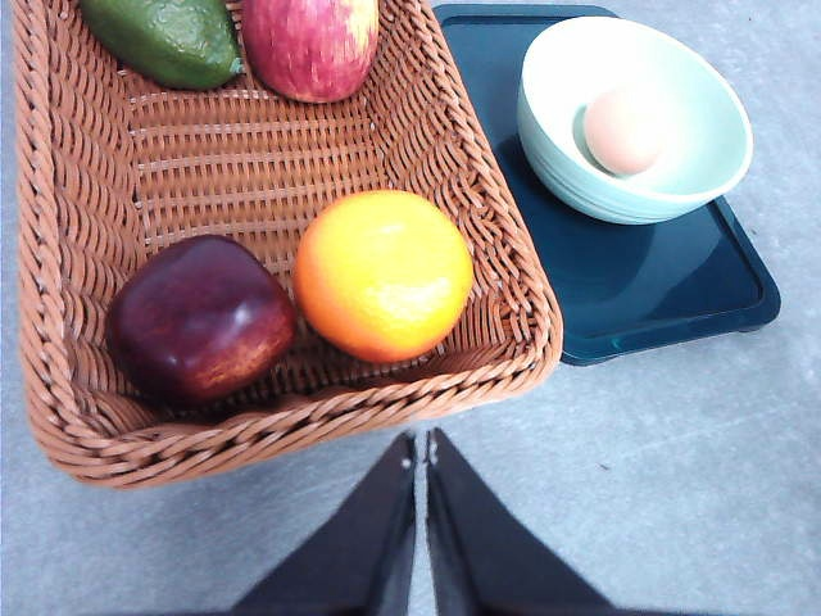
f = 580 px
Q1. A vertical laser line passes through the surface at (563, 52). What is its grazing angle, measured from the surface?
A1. Around 30°

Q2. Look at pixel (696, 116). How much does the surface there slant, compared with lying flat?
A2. Around 69°

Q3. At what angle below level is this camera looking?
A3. Around 61°

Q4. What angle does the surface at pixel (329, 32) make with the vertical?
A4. Around 30°

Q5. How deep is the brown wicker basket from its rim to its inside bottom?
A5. Around 5.6 centimeters

